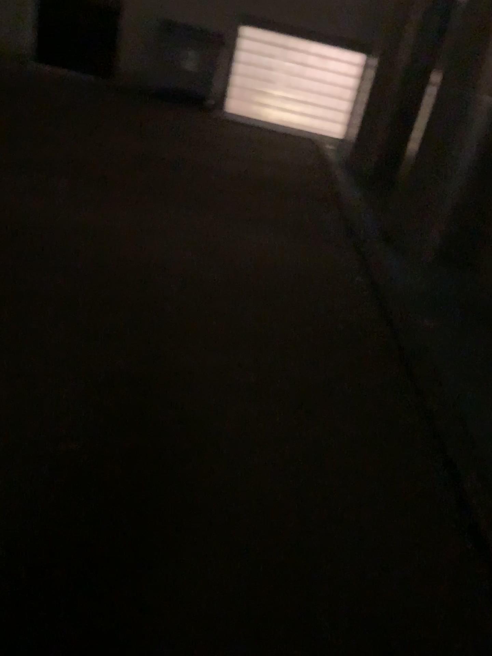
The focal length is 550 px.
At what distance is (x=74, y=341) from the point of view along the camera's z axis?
8.75ft

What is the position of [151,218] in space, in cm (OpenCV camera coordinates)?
(-76, -84, 447)

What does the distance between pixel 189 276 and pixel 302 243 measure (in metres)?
1.33

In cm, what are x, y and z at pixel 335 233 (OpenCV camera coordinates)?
(82, -79, 498)

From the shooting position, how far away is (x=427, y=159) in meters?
4.55

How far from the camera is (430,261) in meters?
4.62

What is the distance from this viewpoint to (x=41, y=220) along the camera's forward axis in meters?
3.99

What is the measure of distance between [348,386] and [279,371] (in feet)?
1.15

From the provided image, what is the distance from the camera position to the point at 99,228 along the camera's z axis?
4062 mm

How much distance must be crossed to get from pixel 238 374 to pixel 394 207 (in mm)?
2926

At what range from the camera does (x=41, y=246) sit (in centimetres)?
360

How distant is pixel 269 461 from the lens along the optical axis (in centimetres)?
215

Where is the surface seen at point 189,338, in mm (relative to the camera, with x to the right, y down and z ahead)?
(-292, 91, 2891)

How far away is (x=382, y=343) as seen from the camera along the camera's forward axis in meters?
3.19

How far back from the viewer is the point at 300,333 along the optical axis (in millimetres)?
3156
